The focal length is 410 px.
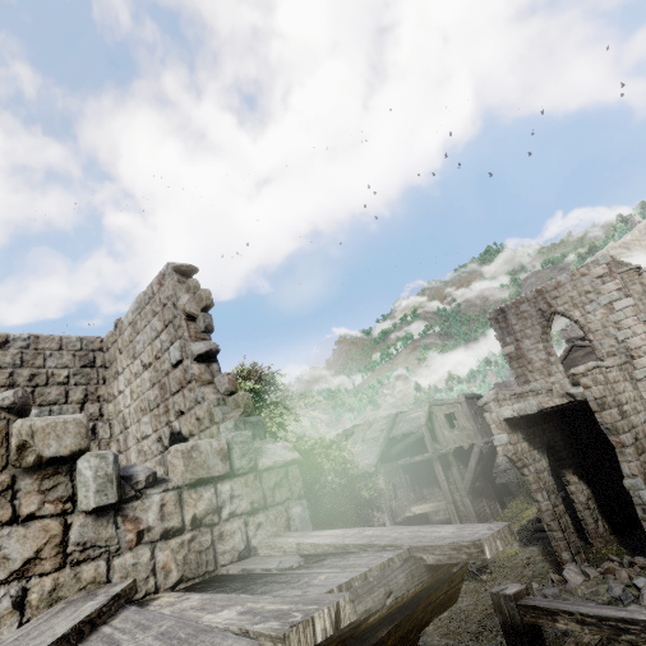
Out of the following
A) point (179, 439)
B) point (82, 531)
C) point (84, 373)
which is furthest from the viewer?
point (84, 373)

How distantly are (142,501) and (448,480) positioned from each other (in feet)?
83.7

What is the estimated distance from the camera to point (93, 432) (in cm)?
871

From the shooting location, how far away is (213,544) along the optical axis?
13.3 ft

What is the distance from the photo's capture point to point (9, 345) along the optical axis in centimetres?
832

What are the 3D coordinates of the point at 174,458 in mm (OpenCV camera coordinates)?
(-1546, 1411, 4153)

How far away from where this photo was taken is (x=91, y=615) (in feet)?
8.28

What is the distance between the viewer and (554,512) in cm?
1536

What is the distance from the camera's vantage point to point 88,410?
29.0 feet

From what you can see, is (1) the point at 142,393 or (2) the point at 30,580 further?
(1) the point at 142,393

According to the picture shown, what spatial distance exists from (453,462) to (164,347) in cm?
2321

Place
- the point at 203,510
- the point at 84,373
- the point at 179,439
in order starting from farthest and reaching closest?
the point at 84,373, the point at 179,439, the point at 203,510

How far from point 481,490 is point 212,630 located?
28980 mm

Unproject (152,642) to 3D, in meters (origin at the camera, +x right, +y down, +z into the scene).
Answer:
(-0.90, 1.68, 2.10)

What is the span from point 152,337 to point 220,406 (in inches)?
101

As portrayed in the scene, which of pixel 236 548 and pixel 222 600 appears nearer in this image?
pixel 222 600

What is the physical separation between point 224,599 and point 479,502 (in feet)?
90.5

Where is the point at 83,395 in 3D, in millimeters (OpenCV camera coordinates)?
(-5354, 1623, 8885)

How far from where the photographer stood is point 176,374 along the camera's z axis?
6911mm

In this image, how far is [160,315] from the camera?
757 centimetres

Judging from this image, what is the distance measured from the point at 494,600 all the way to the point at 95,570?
4.13 metres

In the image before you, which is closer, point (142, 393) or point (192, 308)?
point (192, 308)

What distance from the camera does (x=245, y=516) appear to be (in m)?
4.40
